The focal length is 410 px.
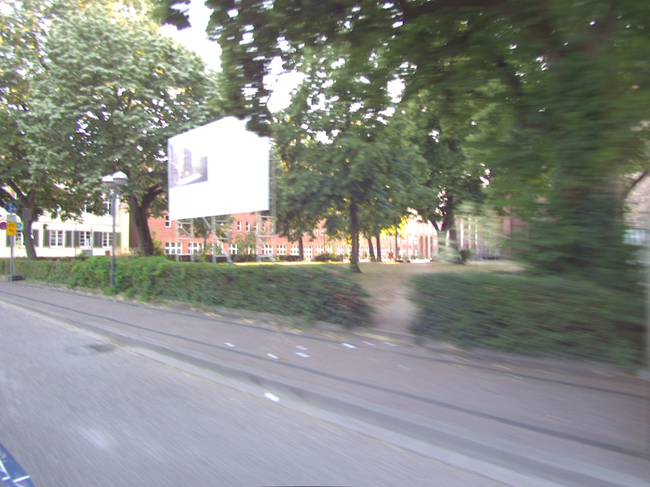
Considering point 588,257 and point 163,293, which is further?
point 163,293

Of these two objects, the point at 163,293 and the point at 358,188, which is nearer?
the point at 163,293

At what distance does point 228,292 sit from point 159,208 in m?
19.7

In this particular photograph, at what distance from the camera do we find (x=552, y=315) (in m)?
5.01

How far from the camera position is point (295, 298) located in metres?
7.67

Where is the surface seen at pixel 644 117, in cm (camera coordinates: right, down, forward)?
(369, -142, 483)

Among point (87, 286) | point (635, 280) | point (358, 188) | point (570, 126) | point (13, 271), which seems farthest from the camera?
point (13, 271)

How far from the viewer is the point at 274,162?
10.7 meters

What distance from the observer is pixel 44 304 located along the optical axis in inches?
427

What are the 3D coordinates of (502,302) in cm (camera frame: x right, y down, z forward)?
(226, 73, 529)

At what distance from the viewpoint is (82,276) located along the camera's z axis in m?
14.1

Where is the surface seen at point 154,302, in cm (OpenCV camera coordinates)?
(-467, 157, 1090)

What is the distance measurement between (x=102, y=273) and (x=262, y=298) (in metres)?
7.56

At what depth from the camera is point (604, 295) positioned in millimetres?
4670

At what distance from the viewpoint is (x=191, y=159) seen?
12.2 meters

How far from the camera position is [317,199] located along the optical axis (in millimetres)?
15690

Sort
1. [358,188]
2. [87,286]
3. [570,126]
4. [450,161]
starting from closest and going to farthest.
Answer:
[570,126], [87,286], [358,188], [450,161]

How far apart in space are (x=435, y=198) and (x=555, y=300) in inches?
517

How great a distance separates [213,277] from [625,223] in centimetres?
760

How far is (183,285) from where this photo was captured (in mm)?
10178

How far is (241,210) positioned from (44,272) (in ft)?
40.2

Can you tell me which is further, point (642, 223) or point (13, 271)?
point (13, 271)

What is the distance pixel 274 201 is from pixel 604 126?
736 cm
